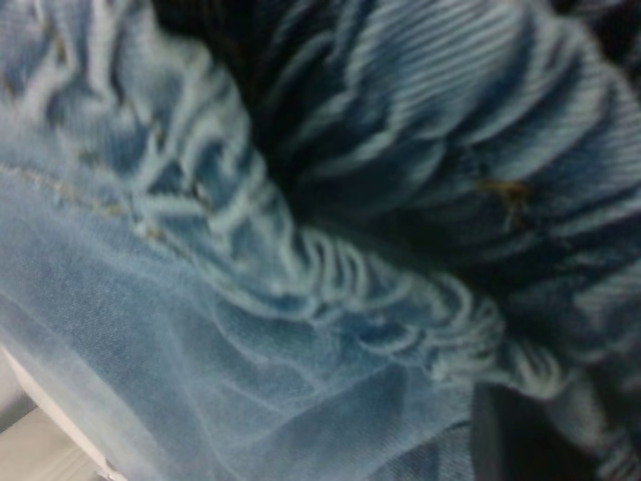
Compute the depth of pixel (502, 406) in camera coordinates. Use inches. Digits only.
4.2
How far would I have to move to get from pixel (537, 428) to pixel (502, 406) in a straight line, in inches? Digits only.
0.4
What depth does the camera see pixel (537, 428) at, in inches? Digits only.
3.9
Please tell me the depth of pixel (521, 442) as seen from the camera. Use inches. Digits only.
3.7
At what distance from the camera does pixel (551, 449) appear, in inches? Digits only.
3.6
